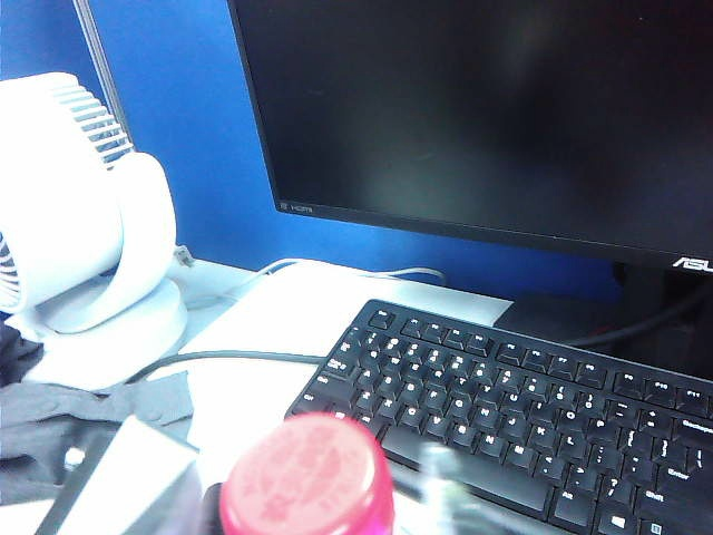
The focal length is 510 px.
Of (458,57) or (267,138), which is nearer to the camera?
(458,57)

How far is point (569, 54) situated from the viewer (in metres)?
0.266

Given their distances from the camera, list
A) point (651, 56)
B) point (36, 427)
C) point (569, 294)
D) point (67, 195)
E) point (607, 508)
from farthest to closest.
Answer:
point (569, 294) > point (67, 195) > point (36, 427) > point (607, 508) > point (651, 56)

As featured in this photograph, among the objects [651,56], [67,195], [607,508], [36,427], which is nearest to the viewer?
[651,56]

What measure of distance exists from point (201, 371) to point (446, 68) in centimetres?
33.0

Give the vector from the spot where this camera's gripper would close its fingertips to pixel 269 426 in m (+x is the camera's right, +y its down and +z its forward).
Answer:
(-0.065, 0.089, 0.303)

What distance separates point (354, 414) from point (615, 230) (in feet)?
0.705

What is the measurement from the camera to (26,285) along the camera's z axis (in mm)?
432

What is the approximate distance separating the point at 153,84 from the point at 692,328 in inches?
24.38

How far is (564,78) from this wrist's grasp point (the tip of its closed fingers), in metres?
0.254

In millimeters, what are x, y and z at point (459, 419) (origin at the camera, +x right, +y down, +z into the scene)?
(67, 107, 353)

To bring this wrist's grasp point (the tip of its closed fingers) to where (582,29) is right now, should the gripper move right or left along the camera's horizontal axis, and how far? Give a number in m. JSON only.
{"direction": "right", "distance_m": 0.120}

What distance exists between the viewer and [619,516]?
288 millimetres

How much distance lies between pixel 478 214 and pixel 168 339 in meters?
0.365

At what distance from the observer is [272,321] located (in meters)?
0.517

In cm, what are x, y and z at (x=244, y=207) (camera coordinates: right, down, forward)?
(-15.4, -7.5, 65.8)

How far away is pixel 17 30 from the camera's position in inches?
22.23

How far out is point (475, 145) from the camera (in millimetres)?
317

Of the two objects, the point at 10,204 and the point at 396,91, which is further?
the point at 10,204

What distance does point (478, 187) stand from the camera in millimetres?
333

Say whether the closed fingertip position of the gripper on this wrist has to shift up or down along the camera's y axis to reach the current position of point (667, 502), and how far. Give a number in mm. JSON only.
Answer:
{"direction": "down", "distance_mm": 98}

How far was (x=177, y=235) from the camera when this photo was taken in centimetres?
76.1

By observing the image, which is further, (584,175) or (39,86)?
(39,86)

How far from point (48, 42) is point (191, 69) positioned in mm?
180

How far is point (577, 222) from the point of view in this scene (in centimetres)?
31.6

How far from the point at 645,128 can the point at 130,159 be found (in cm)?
40.8

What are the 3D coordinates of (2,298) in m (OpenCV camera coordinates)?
(-0.334, 0.030, 0.471)
